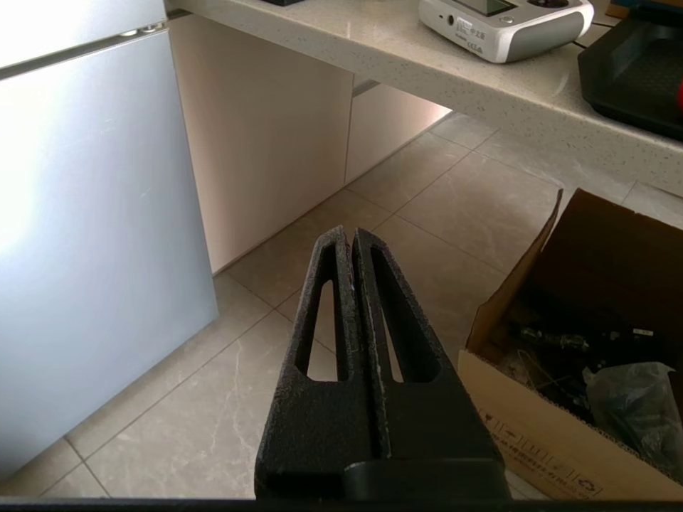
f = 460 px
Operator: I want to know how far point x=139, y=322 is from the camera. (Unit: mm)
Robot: Around 999 mm.
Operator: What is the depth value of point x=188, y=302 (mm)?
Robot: Point x=188, y=302 sits about 1104 mm away.
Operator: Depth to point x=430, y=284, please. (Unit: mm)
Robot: The depth is 1426 mm.
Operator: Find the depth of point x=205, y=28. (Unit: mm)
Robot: Roughly 869 mm.
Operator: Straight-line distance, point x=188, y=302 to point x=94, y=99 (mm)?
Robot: Around 545 mm.
